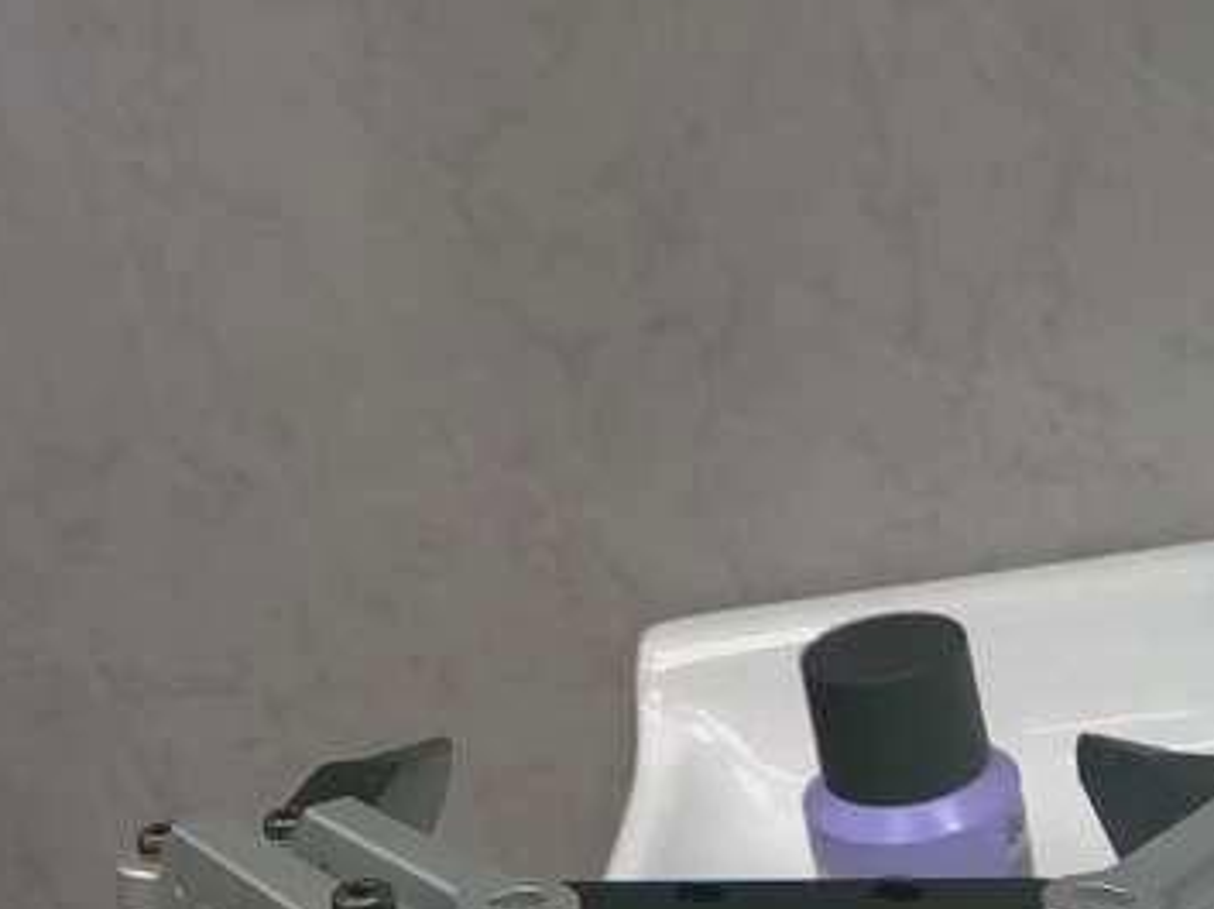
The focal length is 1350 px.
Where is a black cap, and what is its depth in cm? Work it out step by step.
Pixel: (893, 701)
Edge pixels: (876, 619), (914, 801)
Span in pixels = sqrt((914 - 876)^2 + (801 - 619)^2) = 186 px
True span ≈ 3.6 cm
Depth = focal length * true span / span in pixels = 1350 * 3.6 / 186 = 26.1 cm
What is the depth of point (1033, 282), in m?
0.40
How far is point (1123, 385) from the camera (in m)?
0.41
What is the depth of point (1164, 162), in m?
0.39
